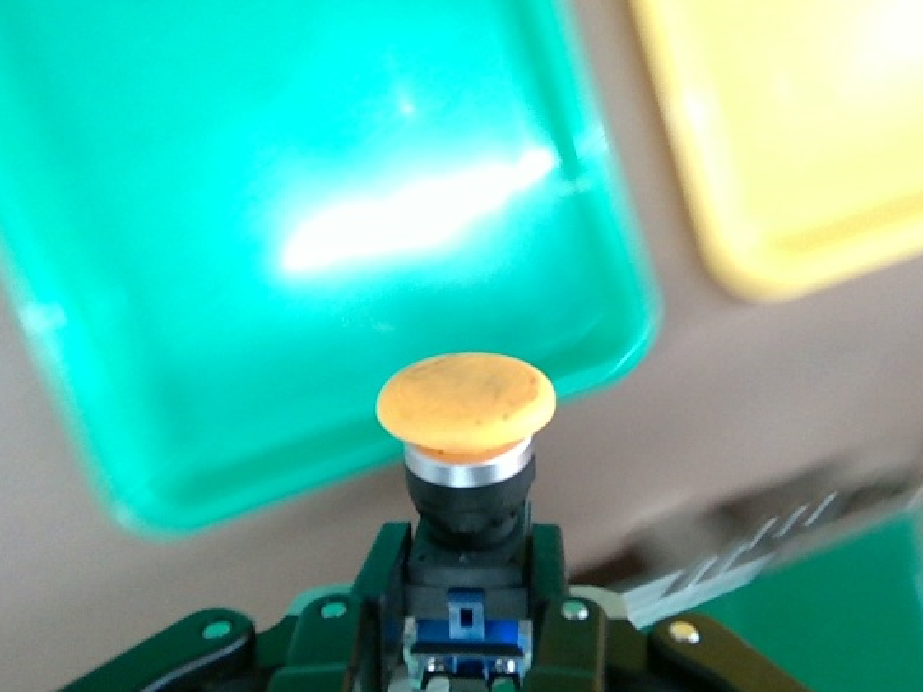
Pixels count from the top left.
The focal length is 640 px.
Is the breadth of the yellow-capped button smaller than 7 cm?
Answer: Yes
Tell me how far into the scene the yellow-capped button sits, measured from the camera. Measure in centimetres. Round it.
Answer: 13 cm
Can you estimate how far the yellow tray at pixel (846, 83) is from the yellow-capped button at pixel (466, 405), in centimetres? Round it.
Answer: 29 cm
